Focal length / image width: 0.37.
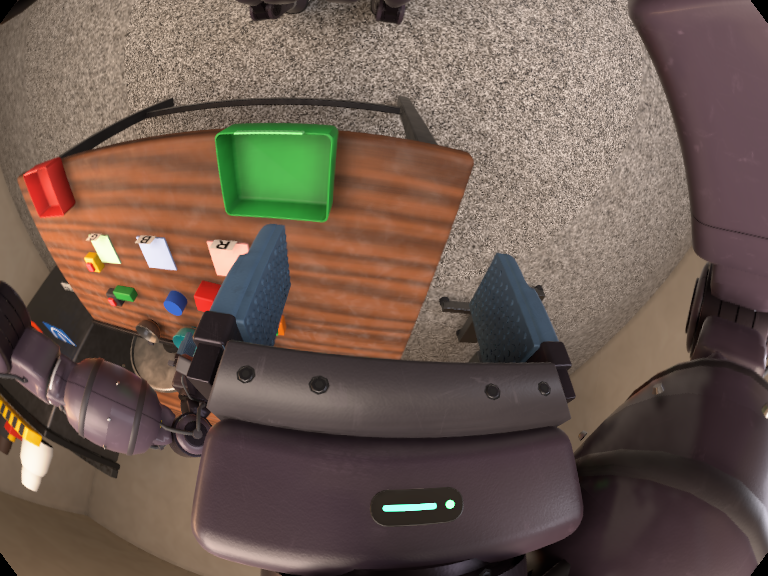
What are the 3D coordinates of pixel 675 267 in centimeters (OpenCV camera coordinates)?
(267.9, -18.8, 157.7)

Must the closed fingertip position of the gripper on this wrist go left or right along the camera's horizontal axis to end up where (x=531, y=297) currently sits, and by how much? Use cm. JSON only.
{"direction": "right", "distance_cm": 5.8}

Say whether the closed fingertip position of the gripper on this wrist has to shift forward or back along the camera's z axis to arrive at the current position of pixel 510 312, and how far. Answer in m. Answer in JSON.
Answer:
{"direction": "back", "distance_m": 0.026}

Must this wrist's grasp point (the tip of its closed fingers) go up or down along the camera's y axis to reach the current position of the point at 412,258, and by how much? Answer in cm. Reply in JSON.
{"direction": "up", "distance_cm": 4.4}

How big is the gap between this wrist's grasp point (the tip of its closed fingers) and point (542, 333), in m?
0.073

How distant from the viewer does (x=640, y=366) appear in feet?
6.173

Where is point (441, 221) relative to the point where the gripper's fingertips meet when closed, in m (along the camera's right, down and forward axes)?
(0.091, -0.099, 0.310)

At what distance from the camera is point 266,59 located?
0.801 metres

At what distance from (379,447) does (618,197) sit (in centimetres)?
190.6

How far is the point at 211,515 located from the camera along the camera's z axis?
0.112 feet

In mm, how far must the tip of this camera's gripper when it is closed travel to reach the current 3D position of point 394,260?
373

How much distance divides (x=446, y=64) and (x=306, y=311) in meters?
1.053

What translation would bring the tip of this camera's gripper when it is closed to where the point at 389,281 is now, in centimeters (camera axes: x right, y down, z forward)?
(0.8, -0.3, 40.9)

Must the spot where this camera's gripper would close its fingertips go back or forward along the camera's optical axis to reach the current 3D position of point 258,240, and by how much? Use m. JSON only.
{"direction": "back", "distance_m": 0.029}

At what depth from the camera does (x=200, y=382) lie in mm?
61

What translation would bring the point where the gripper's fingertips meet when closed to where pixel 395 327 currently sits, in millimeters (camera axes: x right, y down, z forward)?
(24, 101, 518)

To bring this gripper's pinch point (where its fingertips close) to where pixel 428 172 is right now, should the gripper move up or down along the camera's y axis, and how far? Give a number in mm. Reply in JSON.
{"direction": "up", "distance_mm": 158}

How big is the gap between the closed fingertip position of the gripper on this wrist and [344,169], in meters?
0.299

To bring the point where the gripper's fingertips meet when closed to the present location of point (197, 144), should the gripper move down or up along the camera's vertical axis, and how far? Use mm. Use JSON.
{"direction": "up", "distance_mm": 210}

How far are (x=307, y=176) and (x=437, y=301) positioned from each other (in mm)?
1576
